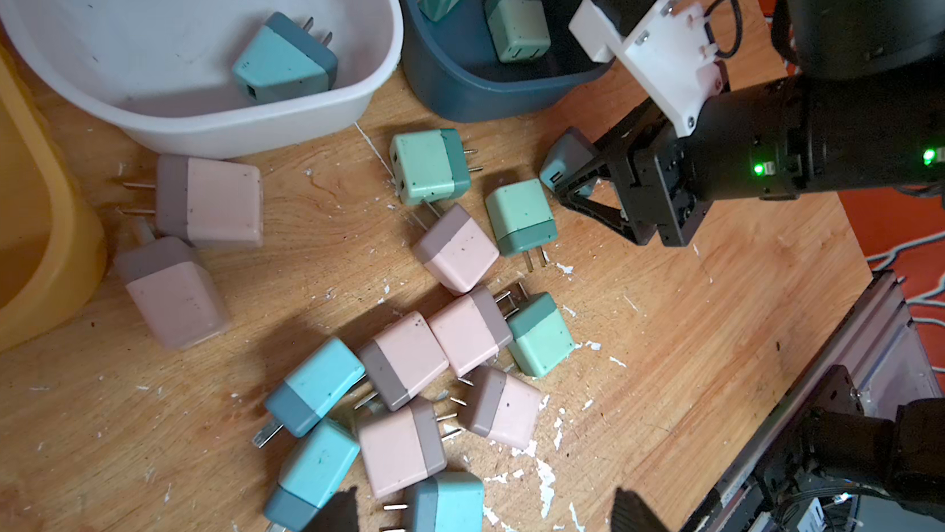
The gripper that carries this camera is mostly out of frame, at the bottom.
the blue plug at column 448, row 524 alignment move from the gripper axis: left by 1.8 cm; down by 12.9 cm
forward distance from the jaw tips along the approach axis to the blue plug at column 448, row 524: 8.2 cm
